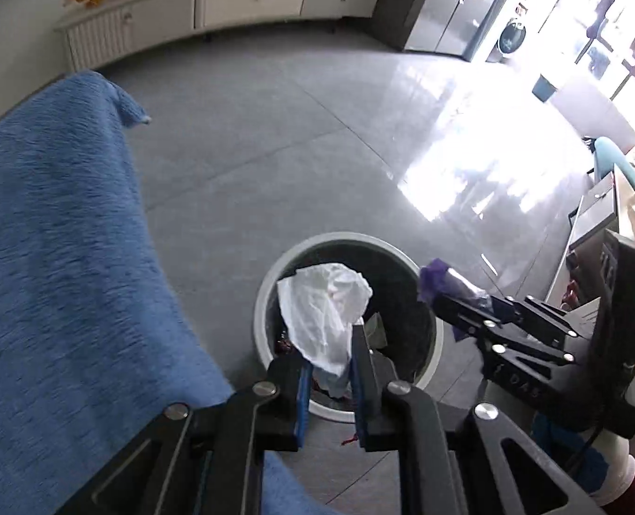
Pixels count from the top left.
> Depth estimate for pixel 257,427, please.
6.3 cm
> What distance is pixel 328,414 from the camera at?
32.7 cm
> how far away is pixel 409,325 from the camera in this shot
41.3 cm
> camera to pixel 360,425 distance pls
6.8 cm
